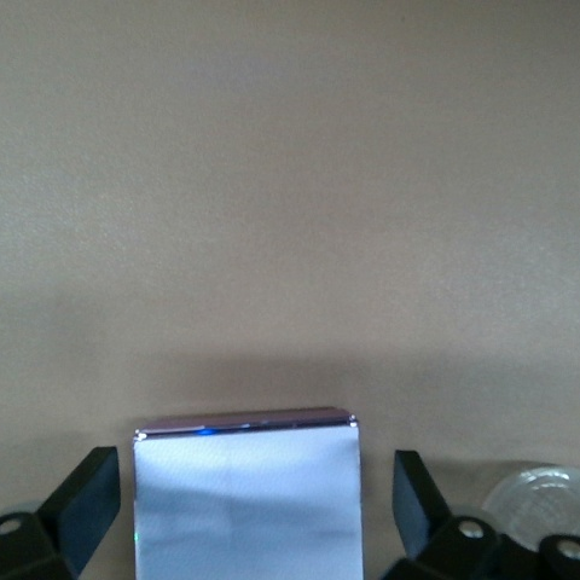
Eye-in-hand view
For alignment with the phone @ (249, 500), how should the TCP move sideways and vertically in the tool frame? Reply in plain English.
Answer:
Move the gripper 0.3 cm to the left and 0.7 cm down.
